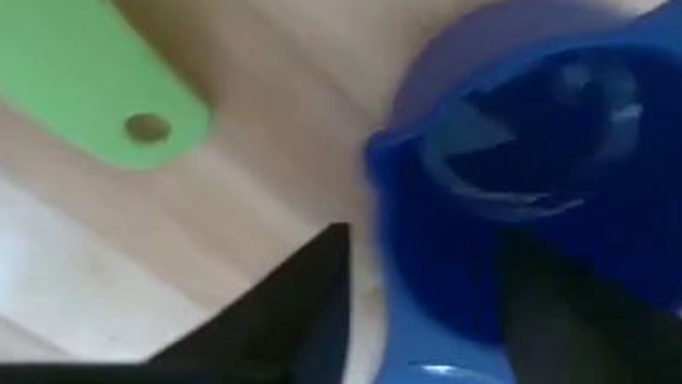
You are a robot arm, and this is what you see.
Input: Where in the image do you see the dark blue cup, and how far from the camera (in centimetres)? It may not be in the frame, in which case answer "unknown".
Output: x=578, y=174, 13.0cm
